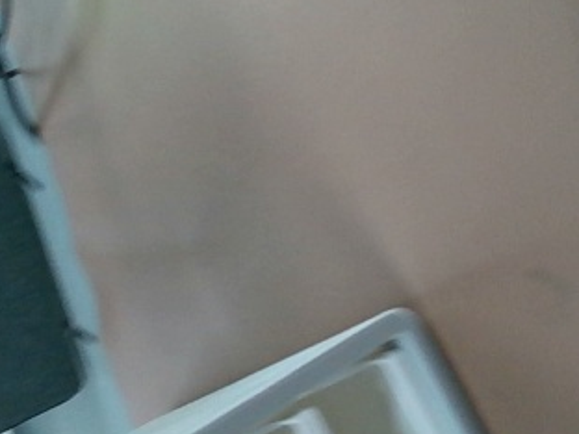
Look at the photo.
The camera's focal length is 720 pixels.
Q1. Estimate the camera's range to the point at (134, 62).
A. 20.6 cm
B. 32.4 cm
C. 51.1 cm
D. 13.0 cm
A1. C

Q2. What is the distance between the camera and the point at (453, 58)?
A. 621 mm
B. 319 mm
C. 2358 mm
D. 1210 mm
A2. B

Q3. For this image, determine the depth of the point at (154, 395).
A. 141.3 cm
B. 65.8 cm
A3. B

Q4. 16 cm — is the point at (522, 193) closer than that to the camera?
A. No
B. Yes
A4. A

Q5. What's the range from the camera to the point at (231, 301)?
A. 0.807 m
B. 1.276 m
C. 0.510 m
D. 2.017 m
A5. C

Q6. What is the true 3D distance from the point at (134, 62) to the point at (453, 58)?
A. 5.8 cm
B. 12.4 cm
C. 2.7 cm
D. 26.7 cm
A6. D

